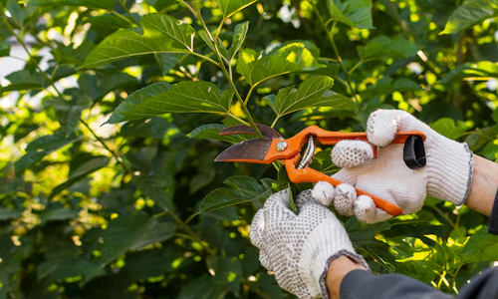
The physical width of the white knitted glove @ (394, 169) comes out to 10.7 centimeters.
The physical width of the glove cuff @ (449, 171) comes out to 6.3 centimeters.
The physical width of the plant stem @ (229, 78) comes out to 0.4 centimeters.
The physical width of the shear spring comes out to 1.0 centimeters.
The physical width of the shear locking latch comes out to 2.1 centimeters.
